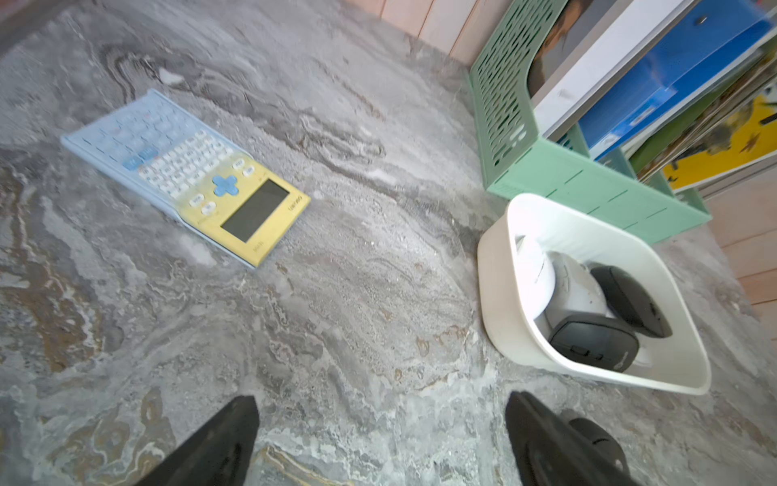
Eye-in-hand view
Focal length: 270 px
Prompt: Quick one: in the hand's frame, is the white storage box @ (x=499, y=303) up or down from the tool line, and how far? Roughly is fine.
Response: 67 millimetres down

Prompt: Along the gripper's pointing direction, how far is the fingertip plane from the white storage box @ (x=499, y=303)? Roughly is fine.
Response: 139 millimetres

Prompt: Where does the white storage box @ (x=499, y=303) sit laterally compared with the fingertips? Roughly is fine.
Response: 108 millimetres right

